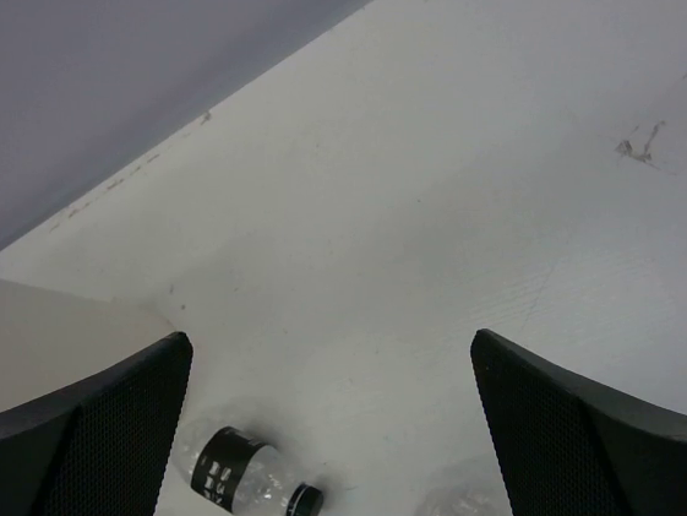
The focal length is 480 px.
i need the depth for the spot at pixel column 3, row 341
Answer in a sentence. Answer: The spot at pixel column 3, row 341 appears at a camera distance of 12.6 inches.
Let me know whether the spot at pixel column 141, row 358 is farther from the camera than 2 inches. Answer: yes
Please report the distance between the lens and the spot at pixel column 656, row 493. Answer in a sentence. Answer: The distance between the lens and the spot at pixel column 656, row 493 is 2.5 inches.
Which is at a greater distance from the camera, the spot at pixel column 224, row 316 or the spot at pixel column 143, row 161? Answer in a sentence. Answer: Comparing how far the spot at pixel column 224, row 316 and the spot at pixel column 143, row 161 are from the camera, the farther is the spot at pixel column 143, row 161.
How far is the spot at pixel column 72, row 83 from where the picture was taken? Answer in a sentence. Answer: From the lens, the spot at pixel column 72, row 83 is about 19.7 inches away.
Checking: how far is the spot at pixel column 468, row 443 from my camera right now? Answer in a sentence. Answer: The camera sees the spot at pixel column 468, row 443 at a depth of 14.2 inches.
